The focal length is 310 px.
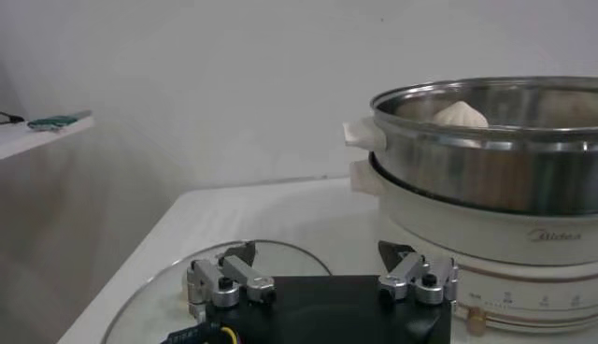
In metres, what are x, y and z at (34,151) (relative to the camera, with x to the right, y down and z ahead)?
(-0.620, -0.053, 0.702)

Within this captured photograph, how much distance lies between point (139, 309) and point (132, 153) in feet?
1.377

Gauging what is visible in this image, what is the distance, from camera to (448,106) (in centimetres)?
46.0

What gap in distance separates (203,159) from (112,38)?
297 millimetres

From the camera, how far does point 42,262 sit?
0.825 meters

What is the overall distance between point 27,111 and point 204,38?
1.420 feet

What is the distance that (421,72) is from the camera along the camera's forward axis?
2.040ft

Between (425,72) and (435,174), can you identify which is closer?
(435,174)

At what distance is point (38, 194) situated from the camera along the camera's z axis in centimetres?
74.7

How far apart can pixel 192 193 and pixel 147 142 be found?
0.500 feet

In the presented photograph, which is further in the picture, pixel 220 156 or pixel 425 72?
pixel 220 156

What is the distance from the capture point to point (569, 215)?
0.791 feet

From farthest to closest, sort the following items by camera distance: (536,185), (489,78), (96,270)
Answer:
(96,270), (489,78), (536,185)

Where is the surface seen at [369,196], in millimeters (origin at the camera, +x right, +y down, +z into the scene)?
(136, 44, 619)

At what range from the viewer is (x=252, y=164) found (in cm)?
71.0

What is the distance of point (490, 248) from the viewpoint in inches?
10.91

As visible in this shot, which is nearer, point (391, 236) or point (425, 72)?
point (391, 236)

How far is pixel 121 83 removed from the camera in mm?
641

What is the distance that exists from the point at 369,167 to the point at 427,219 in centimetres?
9.9

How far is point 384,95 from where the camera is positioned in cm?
42.8

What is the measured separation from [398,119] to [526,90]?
27.1 centimetres

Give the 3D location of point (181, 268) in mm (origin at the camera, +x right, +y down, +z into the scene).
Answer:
(-184, 143, 466)

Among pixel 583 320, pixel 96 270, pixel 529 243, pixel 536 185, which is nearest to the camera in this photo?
pixel 536 185
